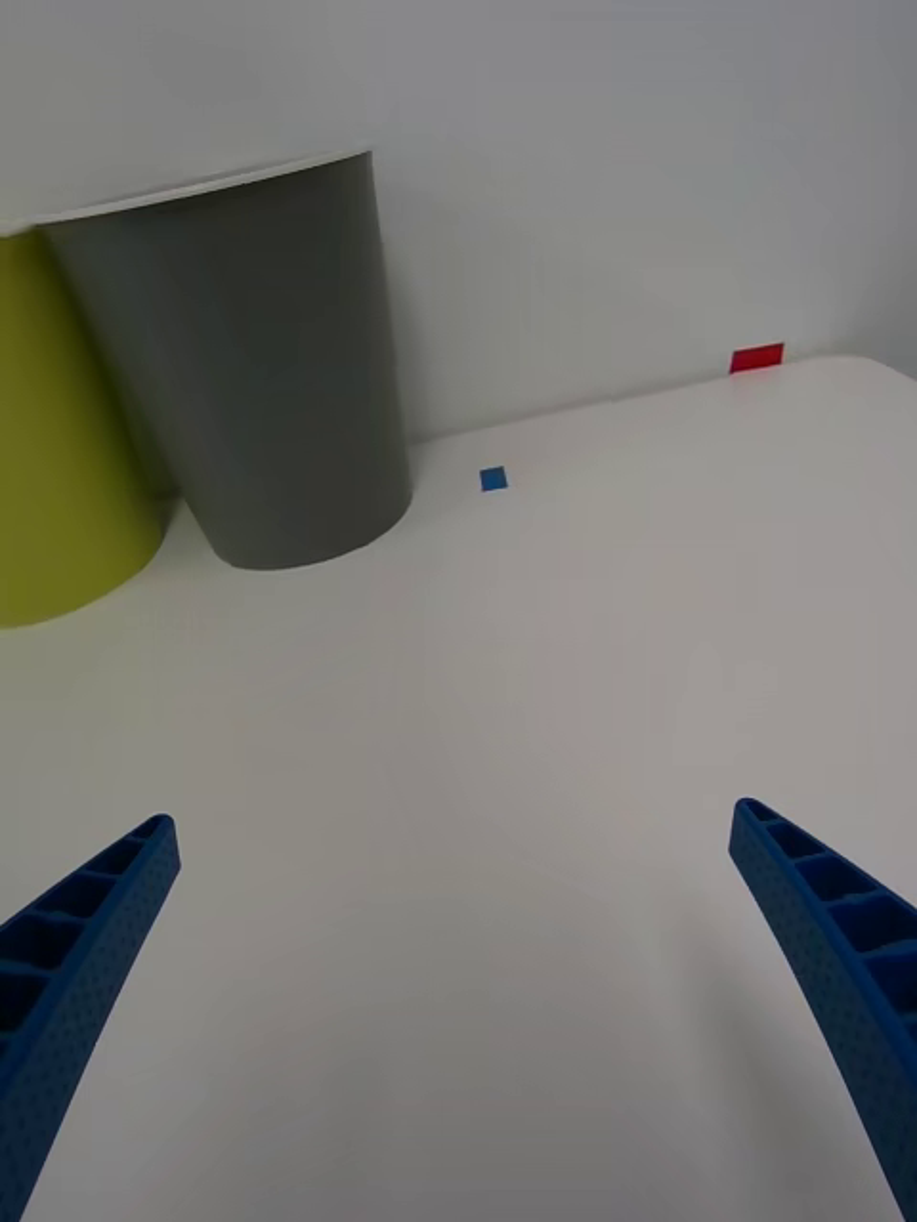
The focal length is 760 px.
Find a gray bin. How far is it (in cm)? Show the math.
Location: (266, 358)
Edges: (208, 190), (287, 566)
Span in the image = √((287 - 208)² + (566 - 190)²) = 384 px
True span ≈ 22.6 cm
Depth = focal length × true span / span in the image = 760 × 22.6 / 384 = 44.7 cm
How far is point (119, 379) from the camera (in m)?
0.46
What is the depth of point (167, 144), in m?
0.52
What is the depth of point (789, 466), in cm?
49.8
